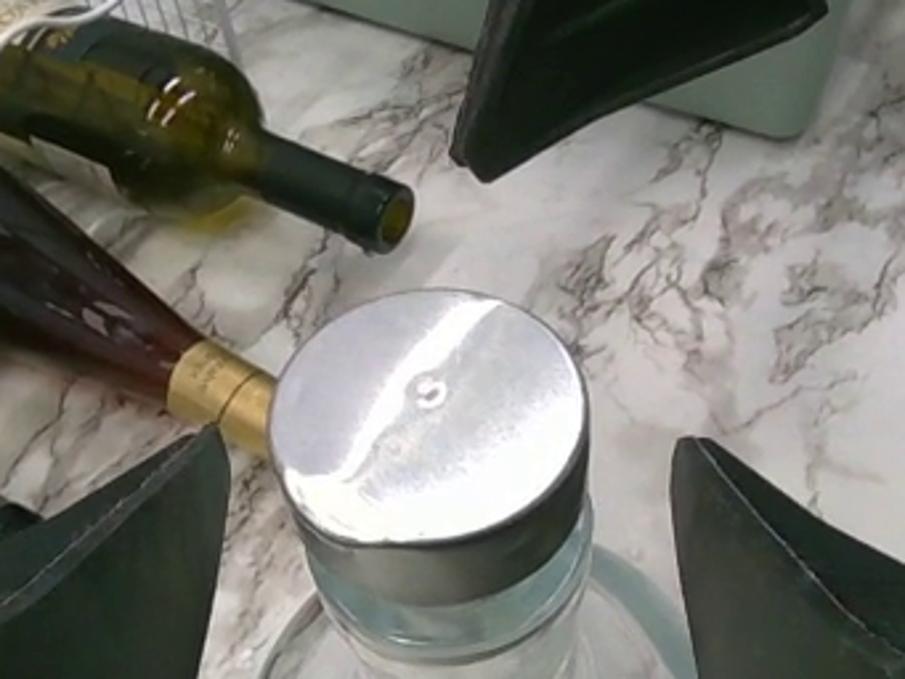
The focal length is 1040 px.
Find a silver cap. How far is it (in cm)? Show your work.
Location: (428, 436)
Opposite edges: (272, 446), (587, 446)
Apparent size = 587 − 272 = 315 px
True size ≈ 3.1 cm
Depth = focal length × true size ÷ apparent size = 1040 × 3.1 ÷ 315 = 10.2 cm
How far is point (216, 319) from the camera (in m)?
0.436
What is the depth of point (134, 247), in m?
0.466
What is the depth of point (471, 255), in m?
0.454
